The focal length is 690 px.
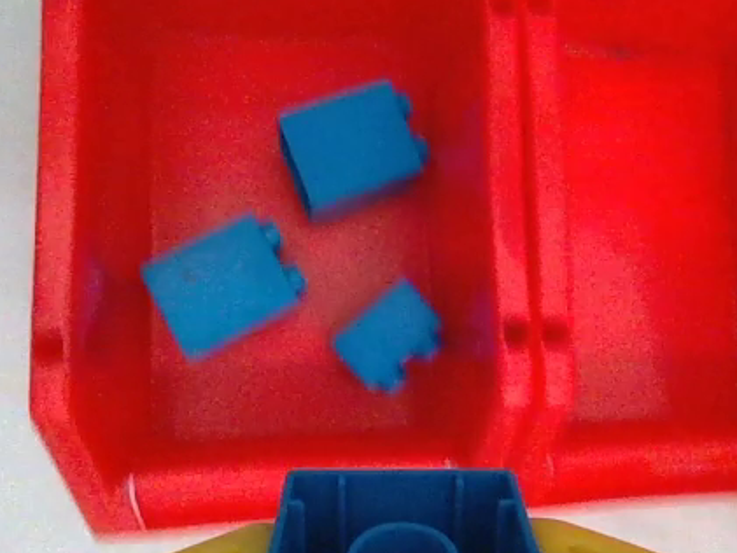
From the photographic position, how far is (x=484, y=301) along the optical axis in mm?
184

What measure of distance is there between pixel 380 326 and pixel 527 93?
0.080 metres

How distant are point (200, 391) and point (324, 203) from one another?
7.8 centimetres

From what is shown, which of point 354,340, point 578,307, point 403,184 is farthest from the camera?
point 578,307

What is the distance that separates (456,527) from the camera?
0.297 feet

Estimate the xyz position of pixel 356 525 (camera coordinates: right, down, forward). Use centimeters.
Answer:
(-0.2, 3.4, 9.2)

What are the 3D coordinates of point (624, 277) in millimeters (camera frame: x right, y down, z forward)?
(97, 0, 257)

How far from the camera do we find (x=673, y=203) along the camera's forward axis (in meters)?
0.262

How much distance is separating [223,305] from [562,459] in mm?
112

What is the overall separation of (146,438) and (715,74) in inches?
9.90

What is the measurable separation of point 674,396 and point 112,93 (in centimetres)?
21.7

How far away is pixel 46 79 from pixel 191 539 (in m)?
0.152

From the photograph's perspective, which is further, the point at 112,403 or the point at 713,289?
the point at 713,289

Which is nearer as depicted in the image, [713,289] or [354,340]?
[354,340]

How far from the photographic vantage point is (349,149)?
21.9 cm

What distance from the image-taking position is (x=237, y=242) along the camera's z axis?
211 mm

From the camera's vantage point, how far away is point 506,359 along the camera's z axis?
0.559 ft

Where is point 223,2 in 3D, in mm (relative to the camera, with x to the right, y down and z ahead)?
(-47, -89, 229)

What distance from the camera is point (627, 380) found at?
252 mm

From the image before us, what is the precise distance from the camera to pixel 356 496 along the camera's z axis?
9.1 centimetres

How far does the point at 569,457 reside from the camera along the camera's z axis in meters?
0.203

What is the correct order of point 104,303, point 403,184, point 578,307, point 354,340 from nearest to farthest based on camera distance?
point 104,303 < point 354,340 < point 403,184 < point 578,307

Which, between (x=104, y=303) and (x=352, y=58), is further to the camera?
(x=352, y=58)
